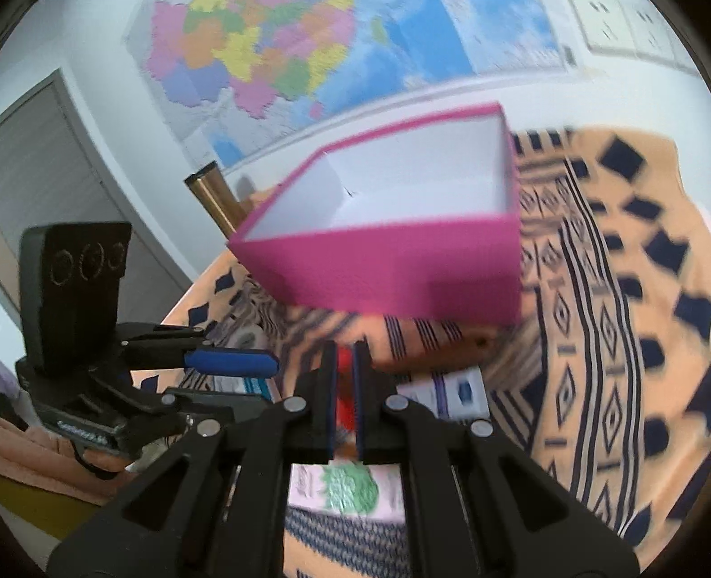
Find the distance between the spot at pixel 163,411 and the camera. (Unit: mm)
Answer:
77 millimeters
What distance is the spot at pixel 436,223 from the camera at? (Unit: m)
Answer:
0.157 meters
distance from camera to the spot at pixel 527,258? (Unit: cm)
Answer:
23.7 centimeters
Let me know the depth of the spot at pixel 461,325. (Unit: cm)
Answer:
22.3 centimeters
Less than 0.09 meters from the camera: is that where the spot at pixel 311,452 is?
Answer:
Yes
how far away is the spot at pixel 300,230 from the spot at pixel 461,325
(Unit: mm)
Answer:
278 millimeters
